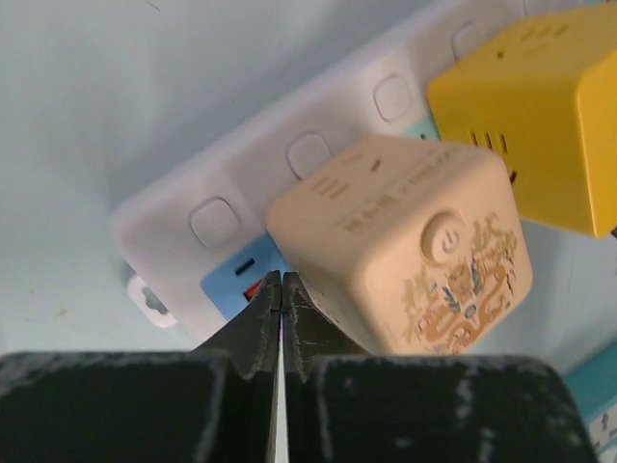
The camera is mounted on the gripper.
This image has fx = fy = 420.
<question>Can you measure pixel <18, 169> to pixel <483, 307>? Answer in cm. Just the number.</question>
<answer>15.8</answer>
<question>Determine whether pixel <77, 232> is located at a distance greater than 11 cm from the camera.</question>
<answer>Yes.</answer>
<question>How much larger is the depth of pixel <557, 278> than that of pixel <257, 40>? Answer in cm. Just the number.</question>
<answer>12.7</answer>
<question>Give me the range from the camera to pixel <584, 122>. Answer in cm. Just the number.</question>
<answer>12.2</answer>
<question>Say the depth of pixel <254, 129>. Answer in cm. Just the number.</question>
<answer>14.3</answer>
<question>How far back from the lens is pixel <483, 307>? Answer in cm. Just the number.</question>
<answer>12.4</answer>
